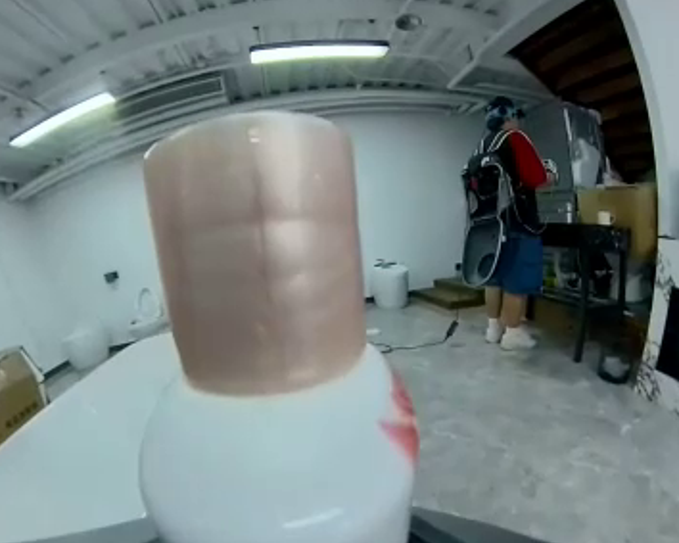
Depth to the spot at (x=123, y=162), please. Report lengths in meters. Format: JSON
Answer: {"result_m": 3.135}
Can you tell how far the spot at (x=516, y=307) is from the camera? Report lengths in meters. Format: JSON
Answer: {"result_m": 1.847}
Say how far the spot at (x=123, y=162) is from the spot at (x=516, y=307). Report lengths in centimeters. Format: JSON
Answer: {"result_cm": 439.1}
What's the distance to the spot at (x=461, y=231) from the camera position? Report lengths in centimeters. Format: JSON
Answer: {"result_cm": 413.4}
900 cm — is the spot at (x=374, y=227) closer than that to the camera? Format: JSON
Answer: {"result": true}
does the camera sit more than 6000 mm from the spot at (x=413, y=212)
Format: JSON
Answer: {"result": false}
